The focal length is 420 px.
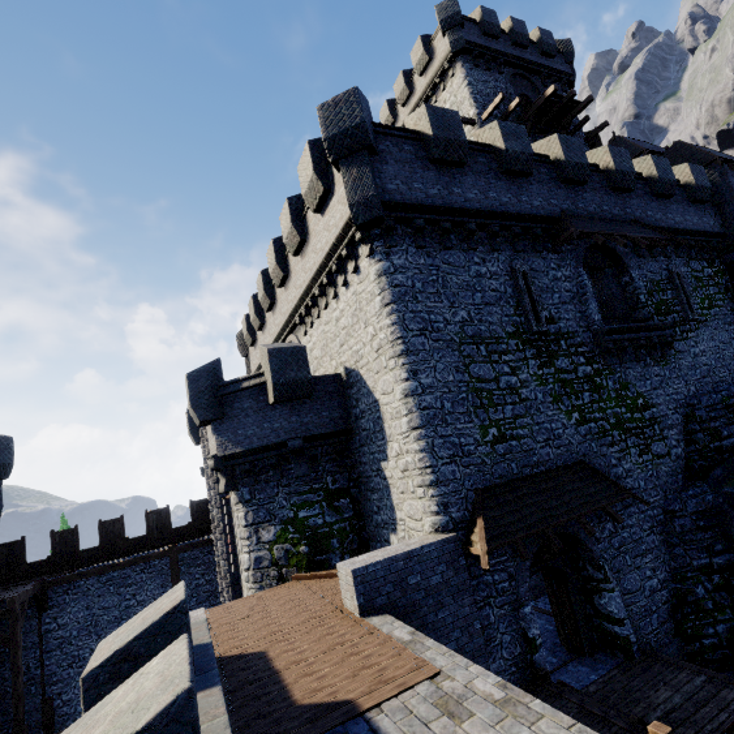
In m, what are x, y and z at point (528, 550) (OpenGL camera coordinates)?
(4.41, -5.01, -11.20)

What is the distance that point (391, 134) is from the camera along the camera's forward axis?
1292 centimetres

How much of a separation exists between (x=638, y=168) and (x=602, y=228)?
6.60 m

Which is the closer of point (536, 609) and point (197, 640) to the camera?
point (197, 640)

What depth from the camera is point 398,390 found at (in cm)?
1175

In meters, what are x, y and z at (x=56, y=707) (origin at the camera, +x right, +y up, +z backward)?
(-13.03, -14.31, -17.65)

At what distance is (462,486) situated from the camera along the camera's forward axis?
11069 millimetres

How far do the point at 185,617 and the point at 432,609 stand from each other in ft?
20.2

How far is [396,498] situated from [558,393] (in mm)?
6260

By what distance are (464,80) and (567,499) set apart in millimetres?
25375

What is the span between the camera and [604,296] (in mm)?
17140

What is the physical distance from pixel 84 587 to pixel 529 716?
69.8ft

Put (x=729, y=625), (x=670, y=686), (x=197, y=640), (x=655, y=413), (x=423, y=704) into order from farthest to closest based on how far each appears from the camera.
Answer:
(x=655, y=413) > (x=729, y=625) > (x=670, y=686) > (x=197, y=640) > (x=423, y=704)

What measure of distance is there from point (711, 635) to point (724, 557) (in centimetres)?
240

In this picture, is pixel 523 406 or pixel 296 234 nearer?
pixel 523 406

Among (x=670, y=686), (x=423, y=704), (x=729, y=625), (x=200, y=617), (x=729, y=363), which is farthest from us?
(x=729, y=363)

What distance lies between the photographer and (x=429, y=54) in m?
27.3

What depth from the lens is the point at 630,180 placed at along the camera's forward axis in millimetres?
17323

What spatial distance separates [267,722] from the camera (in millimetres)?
5877

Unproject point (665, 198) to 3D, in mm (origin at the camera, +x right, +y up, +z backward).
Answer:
(13695, 7705, -18914)

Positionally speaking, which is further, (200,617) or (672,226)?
(672,226)

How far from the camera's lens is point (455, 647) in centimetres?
969

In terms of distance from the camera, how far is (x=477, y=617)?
10115 millimetres
